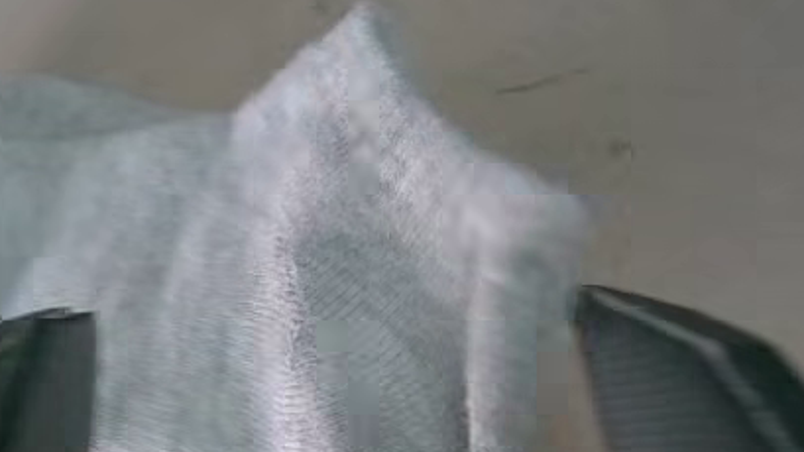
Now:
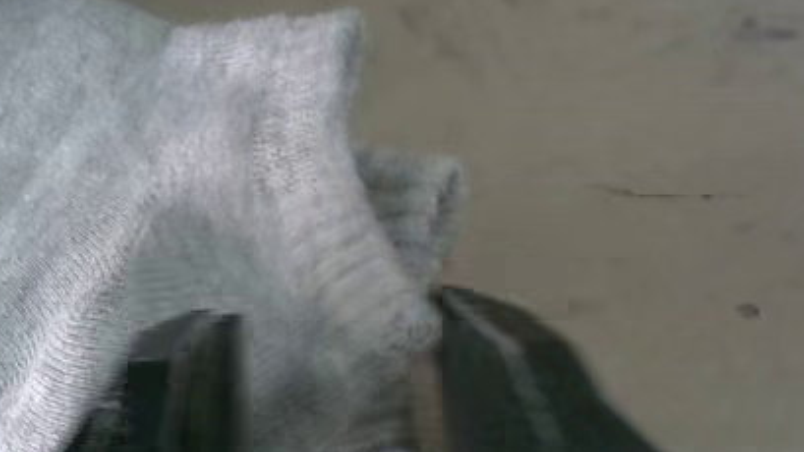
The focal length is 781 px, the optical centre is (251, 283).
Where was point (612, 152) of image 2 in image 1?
[498, 62]
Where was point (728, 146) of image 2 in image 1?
[581, 30]
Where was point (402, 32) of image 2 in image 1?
[322, 19]
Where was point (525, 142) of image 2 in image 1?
[433, 75]
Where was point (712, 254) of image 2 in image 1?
[585, 115]
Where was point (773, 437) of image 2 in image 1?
[651, 230]
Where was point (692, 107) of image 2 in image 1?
[549, 8]
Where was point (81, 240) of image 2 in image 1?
moved
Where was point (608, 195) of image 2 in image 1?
[501, 95]
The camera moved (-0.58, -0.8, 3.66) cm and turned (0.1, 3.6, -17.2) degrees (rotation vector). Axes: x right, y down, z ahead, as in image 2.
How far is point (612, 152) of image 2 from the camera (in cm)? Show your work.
Match in image 1: (498, 62)
Lens distortion: small
Without the rotation = (498, 62) rotated by (-0.1, -3.6, 17.2) degrees = (498, 142)
Parallax in x = 498 - 612 = -114 px
Pixels from centre = 498 - 251 = 247 px
Depth = (focal length * move right - pixels from centre * move ahead) / parallax = (781 * (-0.58) - 247 * 3.66) / (-114) = (-452.98 - 904.02) / (-114) = -1357 / (-114) = 11.9 cm
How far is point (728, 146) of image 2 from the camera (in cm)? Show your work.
Match in image 1: (581, 30)
Lens distortion: small
Without the rotation = (581, 30) rotated by (-0.1, -3.6, 17.2) degrees = (583, 137)
Parallax in x = 583 - 728 = -145 px
Pixels from centre = 583 - 251 = 332 px
Depth = (focal length * move right - pixels from centre * move ahead) / parallax = (781 * (-0.58) - 332 * 3.66) / (-145) = (-452.98 - 1215.12) / (-145) = -1668.1 / (-145) = 11.5 cm
